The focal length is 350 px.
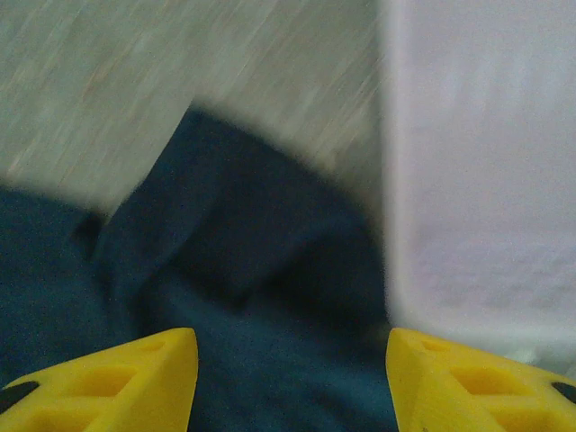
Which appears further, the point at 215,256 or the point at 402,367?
the point at 215,256

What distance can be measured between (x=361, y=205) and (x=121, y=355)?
0.470ft

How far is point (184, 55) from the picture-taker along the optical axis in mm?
200

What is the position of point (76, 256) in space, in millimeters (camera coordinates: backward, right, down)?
(-232, -143, 29)

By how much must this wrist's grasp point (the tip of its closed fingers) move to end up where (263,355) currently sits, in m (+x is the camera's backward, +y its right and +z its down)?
(-0.106, -0.017, 0.046)

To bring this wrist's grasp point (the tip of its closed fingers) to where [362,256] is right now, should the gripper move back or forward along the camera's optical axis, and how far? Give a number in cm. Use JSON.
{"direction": "forward", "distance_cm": 10.0}

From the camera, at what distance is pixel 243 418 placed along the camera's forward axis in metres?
0.215

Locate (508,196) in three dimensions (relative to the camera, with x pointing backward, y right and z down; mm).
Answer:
(-178, 111, -8)

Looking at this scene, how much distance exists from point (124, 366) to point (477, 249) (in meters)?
0.175

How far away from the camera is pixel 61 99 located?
21.9cm

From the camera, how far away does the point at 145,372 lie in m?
0.067

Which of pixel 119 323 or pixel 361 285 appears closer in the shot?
pixel 361 285

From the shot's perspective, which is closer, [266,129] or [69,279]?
[266,129]

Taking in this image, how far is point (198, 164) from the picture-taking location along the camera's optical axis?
20.6 cm

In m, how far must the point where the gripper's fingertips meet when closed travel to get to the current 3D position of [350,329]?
0.113

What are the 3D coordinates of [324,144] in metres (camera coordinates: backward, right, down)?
(-0.192, 0.018, -0.037)

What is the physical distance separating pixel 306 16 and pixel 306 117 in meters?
0.052

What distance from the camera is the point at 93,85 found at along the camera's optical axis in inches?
8.40

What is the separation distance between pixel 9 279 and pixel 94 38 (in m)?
0.175

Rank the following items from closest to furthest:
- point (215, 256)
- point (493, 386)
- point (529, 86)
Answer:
1. point (493, 386)
2. point (529, 86)
3. point (215, 256)

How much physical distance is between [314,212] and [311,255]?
0.078 ft

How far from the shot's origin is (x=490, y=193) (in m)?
0.179

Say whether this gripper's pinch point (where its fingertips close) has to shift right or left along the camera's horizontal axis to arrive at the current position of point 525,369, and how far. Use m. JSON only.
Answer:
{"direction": "right", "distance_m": 0.045}

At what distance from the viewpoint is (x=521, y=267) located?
18.2cm

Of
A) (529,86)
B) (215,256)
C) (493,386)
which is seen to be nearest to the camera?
(493,386)

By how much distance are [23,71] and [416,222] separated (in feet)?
0.843

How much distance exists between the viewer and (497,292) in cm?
18.6
